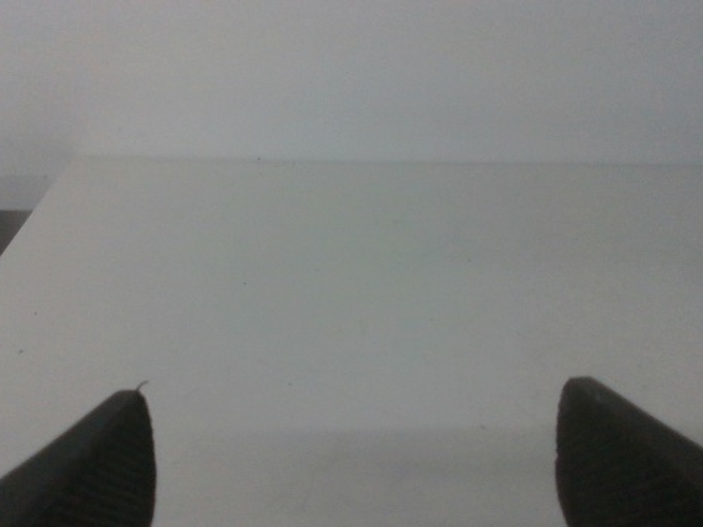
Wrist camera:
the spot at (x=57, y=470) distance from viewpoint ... 9 centimetres
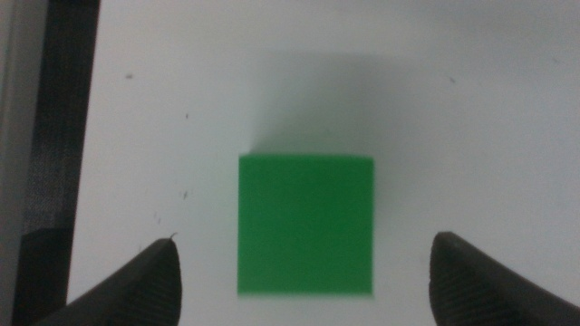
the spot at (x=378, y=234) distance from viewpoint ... 20 centimetres
